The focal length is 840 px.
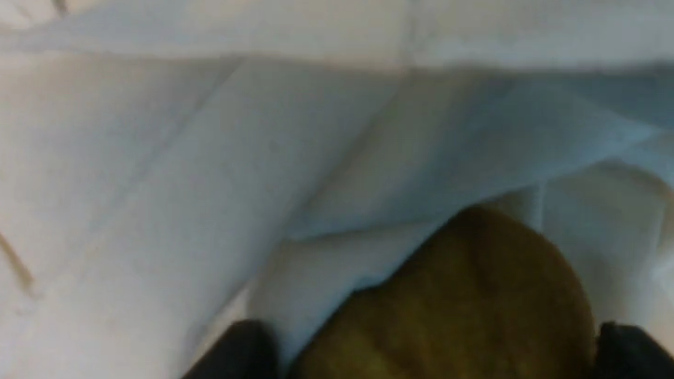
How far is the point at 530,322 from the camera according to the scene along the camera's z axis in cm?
10.7

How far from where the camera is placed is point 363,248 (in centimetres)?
11.1

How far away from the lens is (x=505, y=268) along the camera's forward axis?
11.1cm

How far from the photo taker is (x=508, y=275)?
11.0 centimetres

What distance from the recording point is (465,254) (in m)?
0.111

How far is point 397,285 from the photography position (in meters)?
0.109

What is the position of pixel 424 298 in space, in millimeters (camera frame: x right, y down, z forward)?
(11, 14, 107)

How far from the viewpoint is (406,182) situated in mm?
118

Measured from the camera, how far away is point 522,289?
0.360ft

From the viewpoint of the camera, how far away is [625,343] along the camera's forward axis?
0.105 m
